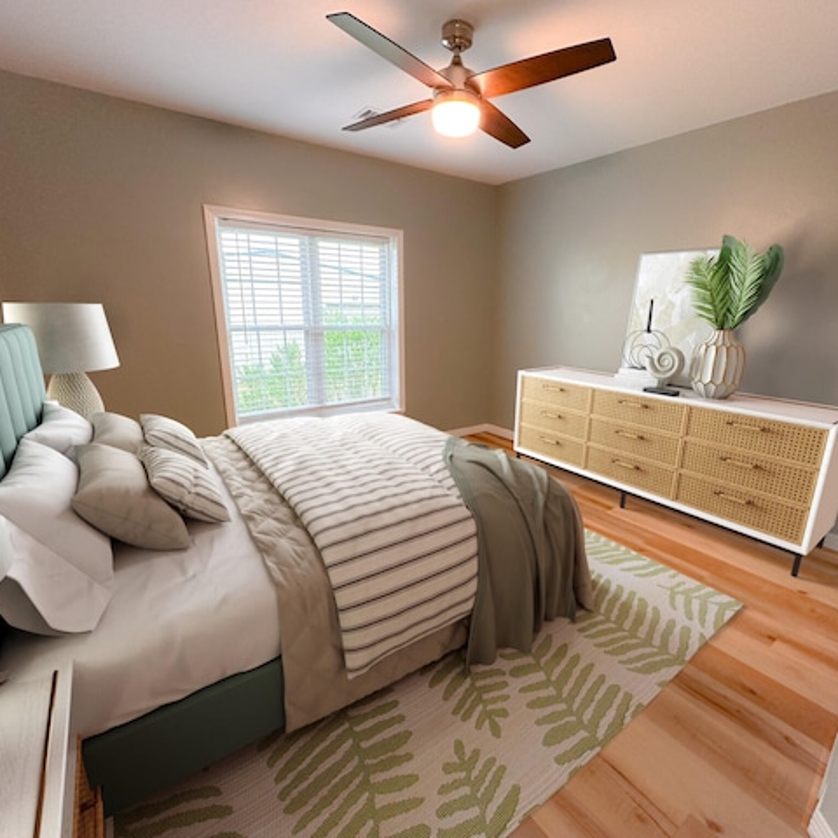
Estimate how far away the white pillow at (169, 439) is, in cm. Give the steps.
Edge pixels: (139, 416), (207, 464)
Physical size ≈ 33.2 cm
Size in pixels = √((207 − 139)² + (464 − 416)²) = 83 px
Focal length ≈ 440 px
Depth = focal length × physical size / size in pixels = 440 × 33.2 / 83 = 176.0 cm
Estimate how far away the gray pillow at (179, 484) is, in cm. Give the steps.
Edge pixels: (142, 447), (229, 519)
Physical size ≈ 35.9 cm
Size in pixels = √((229 − 142)² + (519 − 447)²) = 113 px
Depth = focal length × physical size / size in pixels = 440 × 35.9 / 113 = 139.8 cm
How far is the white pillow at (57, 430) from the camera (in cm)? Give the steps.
Edge pixels: (41, 413), (90, 440)
Physical size ≈ 20.5 cm
Size in pixels = √((90 − 41)² + (440 − 413)²) = 56 px
Depth = focal length × physical size / size in pixels = 440 × 20.5 / 56 = 161.1 cm
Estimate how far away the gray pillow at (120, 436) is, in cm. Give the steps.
Edge pixels: (90, 423), (143, 439)
Physical size ≈ 21.3 cm
Size in pixels = √((143 − 90)² + (439 − 423)²) = 55 px
Depth = focal length × physical size / size in pixels = 440 × 21.3 / 55 = 170.4 cm
